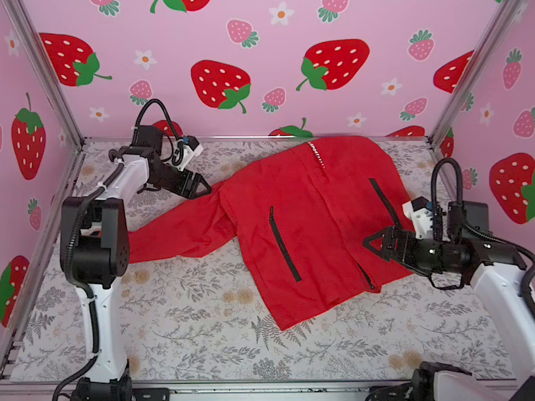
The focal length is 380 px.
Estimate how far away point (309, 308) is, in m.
0.87
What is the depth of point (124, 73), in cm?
108.7
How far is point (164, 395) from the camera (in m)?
0.76
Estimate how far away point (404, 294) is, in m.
0.90
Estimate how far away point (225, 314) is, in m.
0.87
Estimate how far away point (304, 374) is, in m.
0.79
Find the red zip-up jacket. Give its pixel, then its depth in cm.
(301, 217), 96.4 cm
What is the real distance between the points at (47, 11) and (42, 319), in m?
0.75
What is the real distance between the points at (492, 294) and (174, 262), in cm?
67.8
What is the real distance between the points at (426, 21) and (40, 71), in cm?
115.6
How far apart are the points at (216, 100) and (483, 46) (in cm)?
73.8
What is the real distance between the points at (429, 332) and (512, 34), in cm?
76.1
